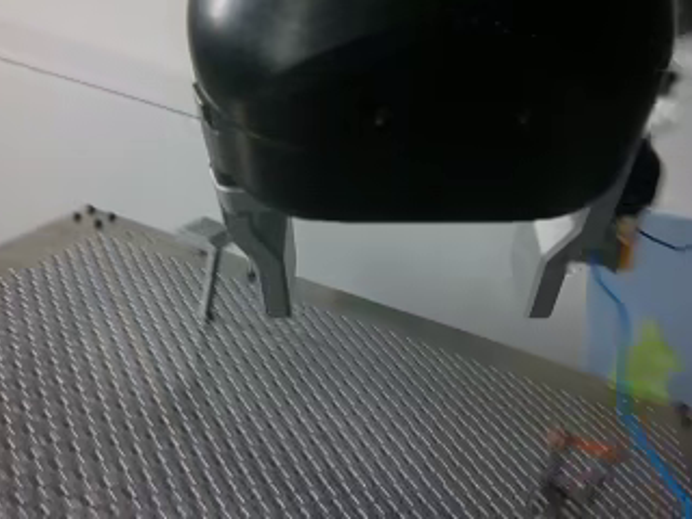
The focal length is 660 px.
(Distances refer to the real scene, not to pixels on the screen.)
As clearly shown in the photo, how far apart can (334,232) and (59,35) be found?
2.789ft

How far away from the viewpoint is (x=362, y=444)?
569 mm

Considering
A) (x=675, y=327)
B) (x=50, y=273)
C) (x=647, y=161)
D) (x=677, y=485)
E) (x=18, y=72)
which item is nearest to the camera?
(x=647, y=161)

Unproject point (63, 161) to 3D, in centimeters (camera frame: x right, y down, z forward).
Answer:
(-59.6, -20.8, 141.2)

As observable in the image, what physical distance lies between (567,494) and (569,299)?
882 millimetres

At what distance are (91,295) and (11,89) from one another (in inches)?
35.70

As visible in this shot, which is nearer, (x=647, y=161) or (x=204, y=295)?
(x=647, y=161)

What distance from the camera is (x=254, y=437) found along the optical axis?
0.546 m

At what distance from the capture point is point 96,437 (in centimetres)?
51.0

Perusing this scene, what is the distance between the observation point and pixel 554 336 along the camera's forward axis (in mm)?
1244

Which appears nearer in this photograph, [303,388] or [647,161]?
[647,161]

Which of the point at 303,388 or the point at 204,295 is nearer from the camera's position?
the point at 303,388

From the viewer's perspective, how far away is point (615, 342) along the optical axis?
91.6 centimetres

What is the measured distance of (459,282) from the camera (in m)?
1.262

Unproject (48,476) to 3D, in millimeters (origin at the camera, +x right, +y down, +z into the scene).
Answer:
(-210, 154, 465)

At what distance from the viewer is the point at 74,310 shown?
658 millimetres

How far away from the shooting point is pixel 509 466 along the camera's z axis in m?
0.588

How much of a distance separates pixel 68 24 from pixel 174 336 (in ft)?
3.924

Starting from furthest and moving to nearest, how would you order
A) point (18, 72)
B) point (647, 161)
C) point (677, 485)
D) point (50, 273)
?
point (18, 72) > point (50, 273) > point (677, 485) > point (647, 161)

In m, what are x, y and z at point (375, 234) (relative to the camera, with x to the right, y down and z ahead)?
(0.057, -0.048, 1.275)

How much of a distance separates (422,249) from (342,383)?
0.648m

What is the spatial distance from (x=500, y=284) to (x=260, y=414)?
766mm

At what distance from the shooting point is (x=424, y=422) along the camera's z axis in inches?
24.25
